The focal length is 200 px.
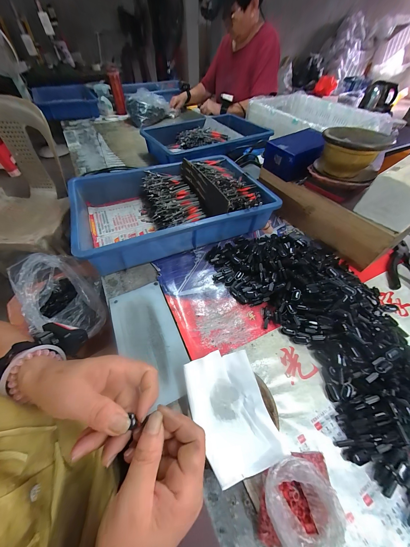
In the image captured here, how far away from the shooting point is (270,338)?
0.327 metres

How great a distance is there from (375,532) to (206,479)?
17.7 cm

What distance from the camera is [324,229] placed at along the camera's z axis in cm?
45.3

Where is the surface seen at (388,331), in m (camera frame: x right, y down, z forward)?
(0.289, 0.092, 0.311)

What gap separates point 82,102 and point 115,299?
4.689 ft

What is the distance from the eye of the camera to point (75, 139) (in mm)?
892

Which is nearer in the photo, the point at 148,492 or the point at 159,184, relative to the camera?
the point at 148,492

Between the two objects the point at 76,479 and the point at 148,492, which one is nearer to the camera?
the point at 148,492

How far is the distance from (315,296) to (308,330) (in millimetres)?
60

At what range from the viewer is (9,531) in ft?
0.544

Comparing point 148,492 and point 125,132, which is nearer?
point 148,492

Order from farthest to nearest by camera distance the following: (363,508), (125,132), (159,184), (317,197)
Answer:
(125,132)
(159,184)
(317,197)
(363,508)

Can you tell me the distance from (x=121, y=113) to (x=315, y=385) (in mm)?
1472

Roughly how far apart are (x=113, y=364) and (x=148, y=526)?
0.383 feet

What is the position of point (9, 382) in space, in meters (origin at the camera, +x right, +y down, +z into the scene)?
(-0.209, 0.116, 0.211)

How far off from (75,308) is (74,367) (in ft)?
1.233

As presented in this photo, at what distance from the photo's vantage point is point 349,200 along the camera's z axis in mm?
399

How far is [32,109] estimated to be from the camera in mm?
835

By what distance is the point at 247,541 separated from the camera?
0.644 ft

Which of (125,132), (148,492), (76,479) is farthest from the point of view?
(125,132)

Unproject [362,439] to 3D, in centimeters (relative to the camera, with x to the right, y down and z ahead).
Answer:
(19.0, 19.9, 23.7)

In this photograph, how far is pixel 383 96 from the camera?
146.9 centimetres

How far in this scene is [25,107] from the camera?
840mm
